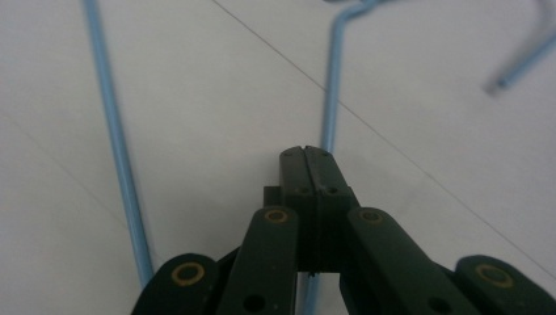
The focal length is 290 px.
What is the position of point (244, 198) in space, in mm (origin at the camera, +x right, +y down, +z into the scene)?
(-13, 16, 111)

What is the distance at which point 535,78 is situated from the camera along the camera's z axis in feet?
0.403

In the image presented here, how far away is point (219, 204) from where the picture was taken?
0.110 m

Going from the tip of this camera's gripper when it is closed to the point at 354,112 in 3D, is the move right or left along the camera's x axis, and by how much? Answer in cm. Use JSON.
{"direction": "right", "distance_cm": 2.3}

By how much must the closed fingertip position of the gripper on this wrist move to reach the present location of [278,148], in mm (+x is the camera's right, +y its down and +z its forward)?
(-8, -10, 2)

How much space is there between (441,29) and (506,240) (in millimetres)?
92

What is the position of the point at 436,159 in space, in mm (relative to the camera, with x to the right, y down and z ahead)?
(65, 1, 116)

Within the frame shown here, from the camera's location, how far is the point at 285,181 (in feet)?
0.259

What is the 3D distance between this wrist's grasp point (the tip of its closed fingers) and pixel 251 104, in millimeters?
35

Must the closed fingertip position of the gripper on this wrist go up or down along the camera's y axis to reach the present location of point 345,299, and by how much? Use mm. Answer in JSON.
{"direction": "down", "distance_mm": 30}

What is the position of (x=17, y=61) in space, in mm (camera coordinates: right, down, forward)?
(-106, -39, 116)

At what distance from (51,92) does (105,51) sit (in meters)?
0.027

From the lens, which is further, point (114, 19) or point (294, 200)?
point (114, 19)

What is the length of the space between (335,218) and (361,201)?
4.4 centimetres

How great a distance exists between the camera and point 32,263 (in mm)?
105

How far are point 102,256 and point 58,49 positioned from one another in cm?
8.7

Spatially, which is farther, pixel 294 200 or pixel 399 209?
pixel 399 209

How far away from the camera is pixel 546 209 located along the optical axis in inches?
4.52

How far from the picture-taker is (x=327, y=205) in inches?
2.87

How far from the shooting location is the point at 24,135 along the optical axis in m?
0.112

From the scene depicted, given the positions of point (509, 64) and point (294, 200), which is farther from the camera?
point (509, 64)

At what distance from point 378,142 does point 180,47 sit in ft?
0.299

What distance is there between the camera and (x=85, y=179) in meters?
0.110

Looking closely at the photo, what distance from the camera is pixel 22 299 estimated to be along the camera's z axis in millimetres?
103

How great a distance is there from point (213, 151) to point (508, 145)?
0.401 feet
